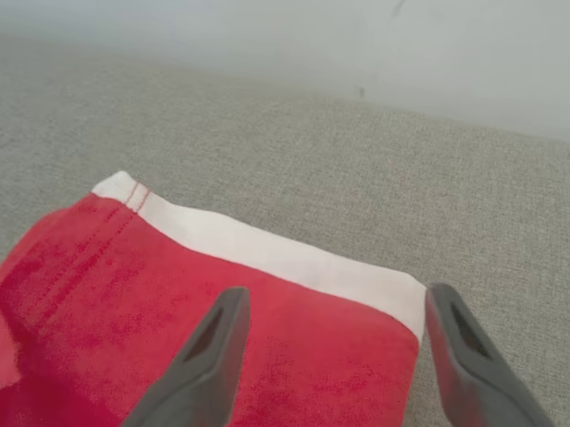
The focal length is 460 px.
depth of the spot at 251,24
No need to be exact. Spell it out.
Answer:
Four hundred eighty-nine millimetres
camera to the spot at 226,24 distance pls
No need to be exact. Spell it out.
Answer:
Five hundred one millimetres
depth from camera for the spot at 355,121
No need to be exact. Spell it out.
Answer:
Three hundred twenty millimetres
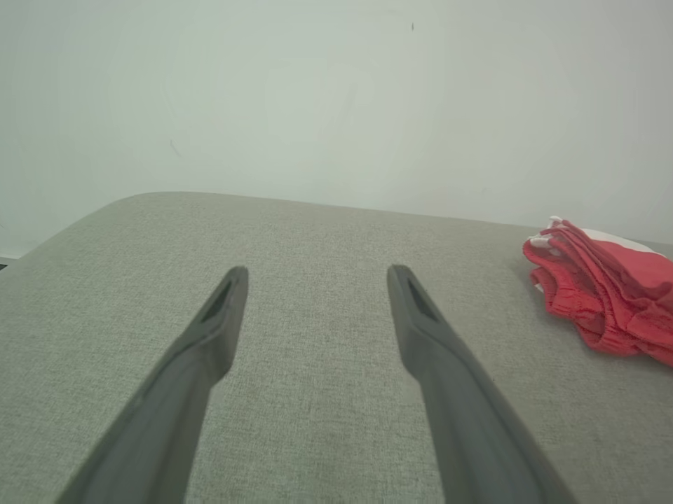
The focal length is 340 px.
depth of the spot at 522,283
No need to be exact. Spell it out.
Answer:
Three hundred forty-two millimetres
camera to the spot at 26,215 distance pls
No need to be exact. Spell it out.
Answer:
Seven hundred seventeen millimetres
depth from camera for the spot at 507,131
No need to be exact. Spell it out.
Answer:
Six hundred eleven millimetres
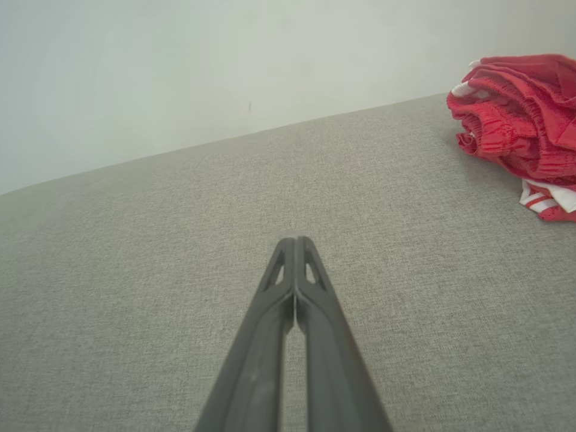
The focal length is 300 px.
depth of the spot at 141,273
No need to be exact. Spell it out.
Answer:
Two hundred thirty-seven millimetres
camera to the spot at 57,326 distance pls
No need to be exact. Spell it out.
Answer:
Two hundred eighteen millimetres
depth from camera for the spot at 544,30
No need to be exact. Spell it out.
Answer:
Five hundred four millimetres
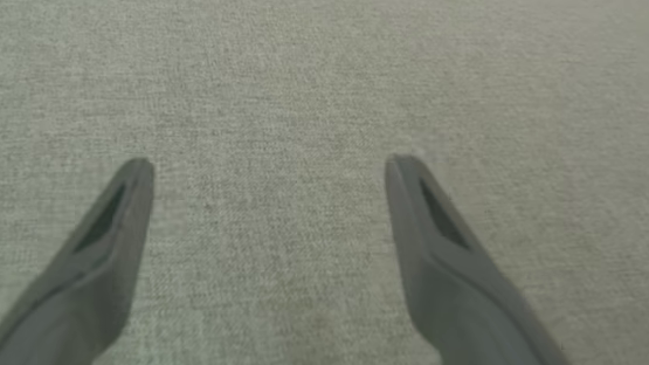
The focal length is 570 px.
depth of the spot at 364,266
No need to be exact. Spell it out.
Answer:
One hundred fifty-nine millimetres
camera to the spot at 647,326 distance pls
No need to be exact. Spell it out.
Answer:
One hundred sixty-eight millimetres
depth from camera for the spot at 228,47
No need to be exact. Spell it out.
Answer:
Two hundred twenty millimetres
